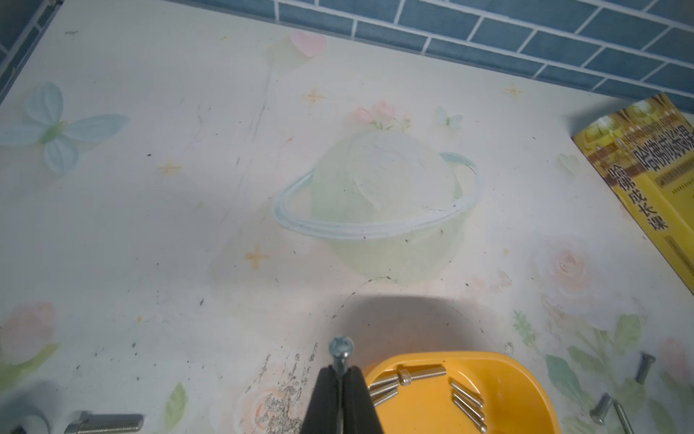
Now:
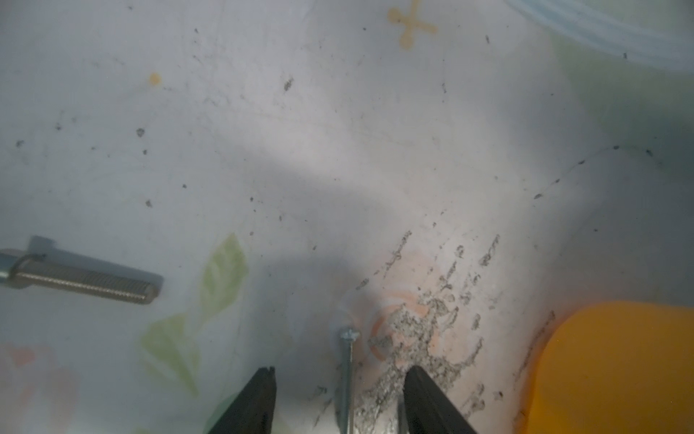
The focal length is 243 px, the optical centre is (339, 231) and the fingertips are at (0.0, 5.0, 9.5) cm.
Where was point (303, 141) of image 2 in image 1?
[210, 325]
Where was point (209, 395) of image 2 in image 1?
out of view
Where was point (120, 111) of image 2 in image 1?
[124, 338]
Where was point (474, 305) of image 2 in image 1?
[309, 384]
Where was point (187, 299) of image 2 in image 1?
[158, 423]
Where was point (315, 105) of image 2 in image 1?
[215, 307]
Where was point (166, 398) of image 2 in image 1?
out of view
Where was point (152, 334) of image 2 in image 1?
out of view
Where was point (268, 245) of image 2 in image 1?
[198, 382]
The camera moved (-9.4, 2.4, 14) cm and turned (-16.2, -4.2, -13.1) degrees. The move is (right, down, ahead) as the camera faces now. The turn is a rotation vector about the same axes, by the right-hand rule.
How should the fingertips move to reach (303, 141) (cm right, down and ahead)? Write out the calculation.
In image 1: (210, 325)
Lens distortion: small, but non-square pixels can throw off triangulation
Depth ≈ 10.3 cm
Right of the camera ≈ -1.5 cm
Down from the camera ≈ -3.6 cm
From the fingertips = (right, down, depth) - fingertips = (-1.5, -3.6, 10.3) - (0.0, 5.0, 9.5) = (-1.5, -8.6, 0.8) cm
Between the fingers? no
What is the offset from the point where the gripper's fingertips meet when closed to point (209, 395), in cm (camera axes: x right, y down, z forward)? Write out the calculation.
In image 1: out of view, so can't triangulate
Depth ≈ 9.6 cm
Right of the camera ≈ -5.1 cm
Down from the camera ≈ 6.1 cm
From the fingertips = (right, down, depth) - fingertips = (-5.1, 6.1, 9.6) - (0.0, 5.0, 9.5) = (-5.1, 1.1, 0.1) cm
Between the fingers? no
